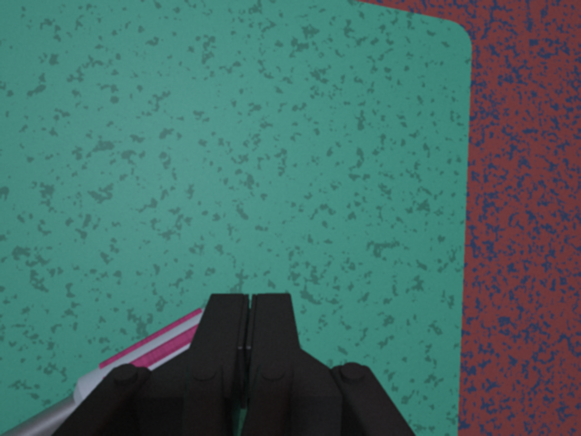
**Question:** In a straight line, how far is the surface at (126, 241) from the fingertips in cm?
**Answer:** approximately 6.3 centimeters

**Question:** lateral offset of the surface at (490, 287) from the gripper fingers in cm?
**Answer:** right 8.9 centimeters

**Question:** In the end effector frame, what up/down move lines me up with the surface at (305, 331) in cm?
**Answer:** down 3.5 centimeters

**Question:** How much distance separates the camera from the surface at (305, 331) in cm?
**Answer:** approximately 18.1 centimeters

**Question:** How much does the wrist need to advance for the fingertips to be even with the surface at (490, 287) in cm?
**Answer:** approximately 6.5 centimeters

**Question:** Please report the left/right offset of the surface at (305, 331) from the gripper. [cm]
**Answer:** right 1.5 centimeters

